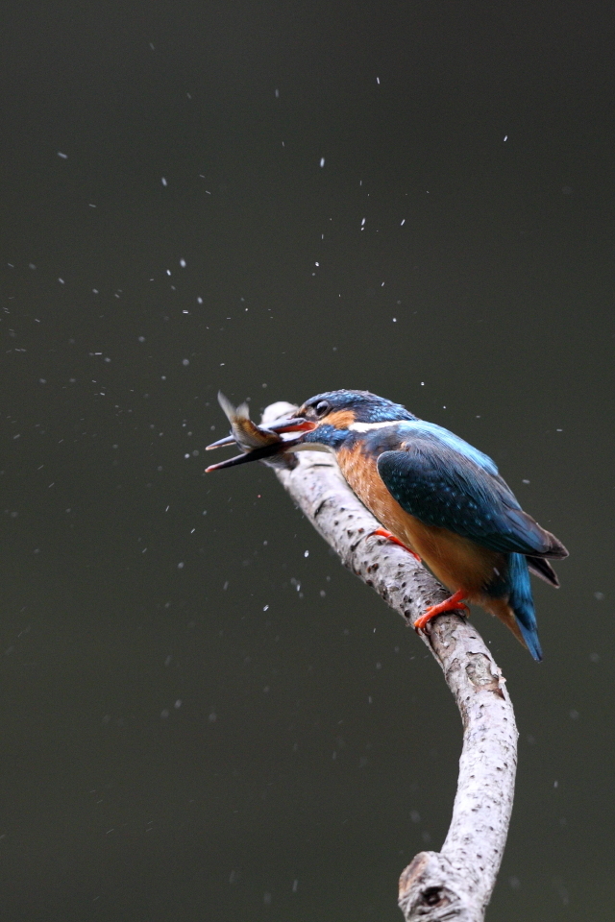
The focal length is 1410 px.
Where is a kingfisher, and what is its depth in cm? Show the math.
Location: (427, 499)
Endpoints: (225, 407), (556, 586)
Apparent span = √((556 - 225)² + (586 - 407)²) = 376 px
Physical span ≈ 13.0 cm
Distance from the camera = focal length · physical span / apparent span = 1410 · 13.0 / 376 = 48.8 cm
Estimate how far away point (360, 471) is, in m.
0.499
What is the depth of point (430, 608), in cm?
46.8
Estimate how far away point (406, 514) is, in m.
0.486
